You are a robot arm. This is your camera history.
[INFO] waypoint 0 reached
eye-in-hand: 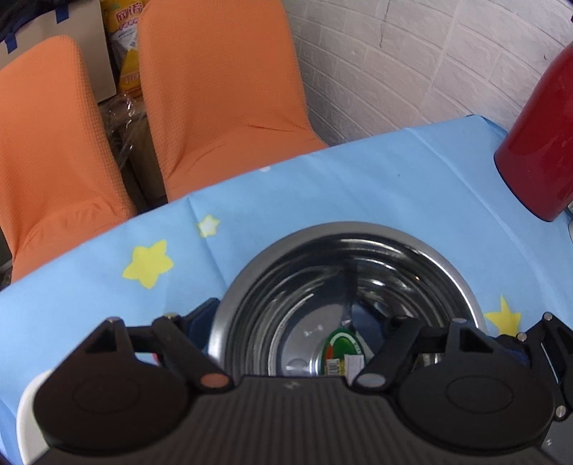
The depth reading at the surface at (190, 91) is 49.5 cm.
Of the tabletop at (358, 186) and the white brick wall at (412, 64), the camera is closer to the tabletop.
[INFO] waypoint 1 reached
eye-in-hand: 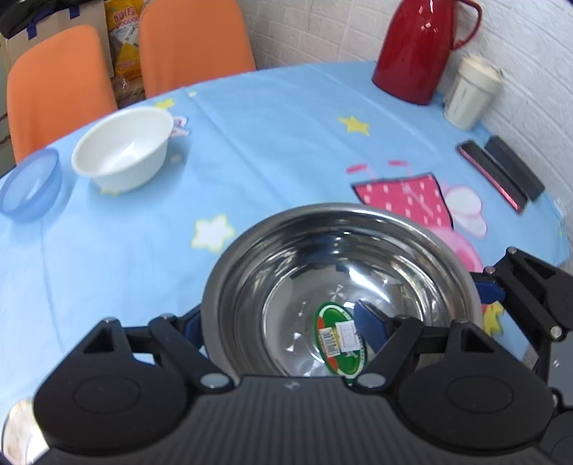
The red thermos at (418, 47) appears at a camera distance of 36.5 cm.
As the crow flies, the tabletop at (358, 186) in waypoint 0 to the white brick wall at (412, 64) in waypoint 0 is 44.0 cm.
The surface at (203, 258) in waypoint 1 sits 21.3 cm from the camera.
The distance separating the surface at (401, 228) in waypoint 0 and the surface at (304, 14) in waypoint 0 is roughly 82.2 cm.
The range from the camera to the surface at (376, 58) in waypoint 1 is 56.9 cm.
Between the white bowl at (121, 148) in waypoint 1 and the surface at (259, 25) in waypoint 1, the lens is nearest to the white bowl at (121, 148) in waypoint 1.
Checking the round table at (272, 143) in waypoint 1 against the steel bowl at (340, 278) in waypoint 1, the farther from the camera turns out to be the round table.
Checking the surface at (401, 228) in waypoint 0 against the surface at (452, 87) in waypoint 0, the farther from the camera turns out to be the surface at (452, 87) in waypoint 0.
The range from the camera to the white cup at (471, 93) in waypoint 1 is 36.4 cm.
